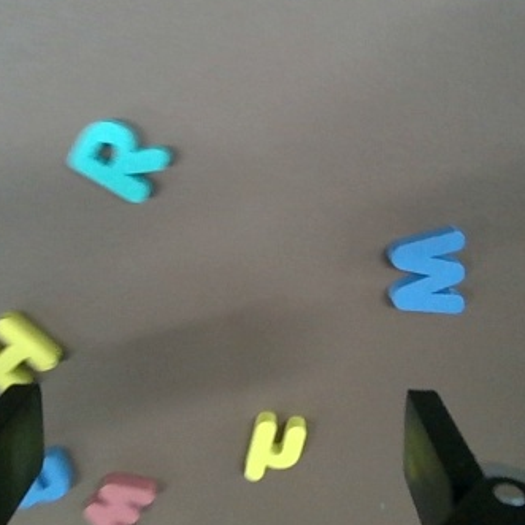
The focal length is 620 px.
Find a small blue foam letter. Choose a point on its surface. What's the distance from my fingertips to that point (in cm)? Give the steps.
Where the fingertips would meet: at (224, 418), depth ~ 16.4 cm
Small blue foam letter: at (116, 170), depth ~ 25.0 cm
Ahead = object depth - fingertip depth = 25.0 - 16.4 = 8.6 cm
Right of the fingertips ~ -4.9 cm
Down from the fingertips ~ -6.9 cm
Distance = sqrt(ahead**2 + right**2 + down**2) = sqrt(8.6**2 + (-4.9)**2 + (-6.9)**2) = 12.1 cm
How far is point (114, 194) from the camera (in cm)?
26.0
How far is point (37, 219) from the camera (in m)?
0.262
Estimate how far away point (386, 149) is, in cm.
25.8
